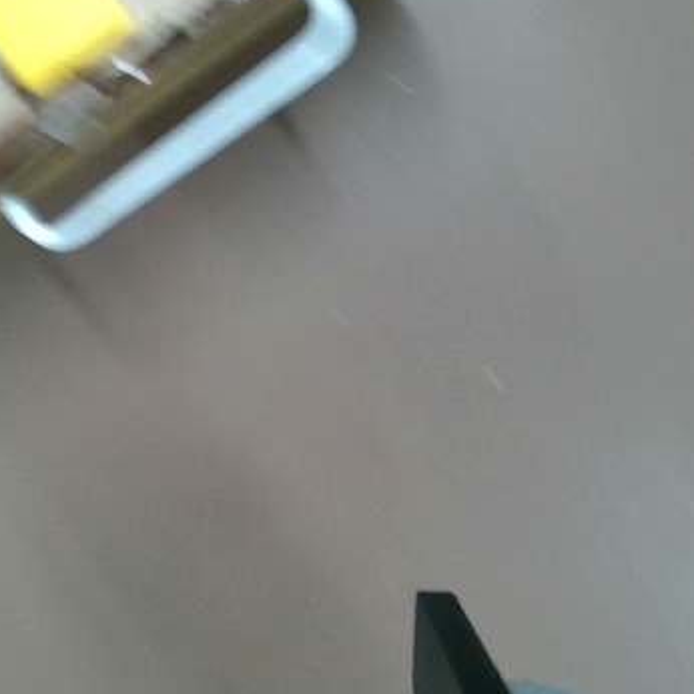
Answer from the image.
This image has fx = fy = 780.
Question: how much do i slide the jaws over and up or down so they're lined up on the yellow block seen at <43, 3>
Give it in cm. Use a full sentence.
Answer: To face the yellow block seen at <43, 3> head-on, the hand should translate 7.0 centimetres to the left and 17.4 centimetres up.

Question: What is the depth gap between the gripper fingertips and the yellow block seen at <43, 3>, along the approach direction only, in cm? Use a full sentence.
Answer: Along where the gripper points, the separation between its tips and the yellow block seen at <43, 3> is 17.4 centimetres.

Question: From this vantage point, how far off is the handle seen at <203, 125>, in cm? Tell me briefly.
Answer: The depth of the handle seen at <203, 125> is 34.2 centimetres.

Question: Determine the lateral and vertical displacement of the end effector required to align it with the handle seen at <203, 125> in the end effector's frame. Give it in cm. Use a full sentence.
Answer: The gripper should go 0.6 centimetres to the left and 12.7 centimetres up.

